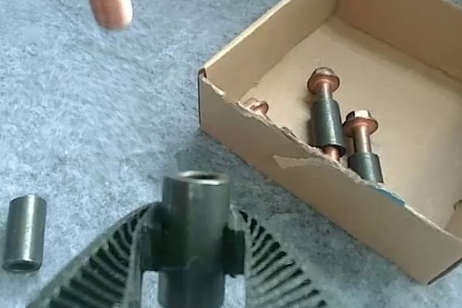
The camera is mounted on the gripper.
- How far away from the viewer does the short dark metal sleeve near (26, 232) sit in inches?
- 8.3 inches
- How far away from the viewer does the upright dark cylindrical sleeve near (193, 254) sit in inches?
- 4.5 inches
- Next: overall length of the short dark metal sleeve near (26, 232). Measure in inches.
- 1.5 inches
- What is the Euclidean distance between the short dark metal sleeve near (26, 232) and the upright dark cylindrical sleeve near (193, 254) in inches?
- 5.1 inches
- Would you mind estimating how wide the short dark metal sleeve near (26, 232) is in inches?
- 0.7 inches
